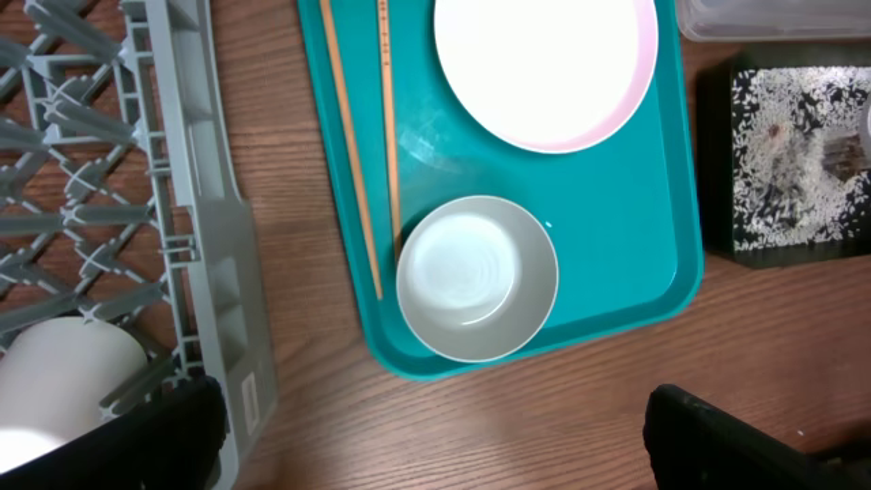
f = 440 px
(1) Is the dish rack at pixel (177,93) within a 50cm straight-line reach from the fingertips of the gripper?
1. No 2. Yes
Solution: 2
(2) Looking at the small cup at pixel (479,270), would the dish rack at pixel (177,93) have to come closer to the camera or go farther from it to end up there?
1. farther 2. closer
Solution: 1
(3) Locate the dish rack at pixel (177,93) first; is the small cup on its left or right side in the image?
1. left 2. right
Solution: 2
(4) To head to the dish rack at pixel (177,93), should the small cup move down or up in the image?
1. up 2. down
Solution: 1
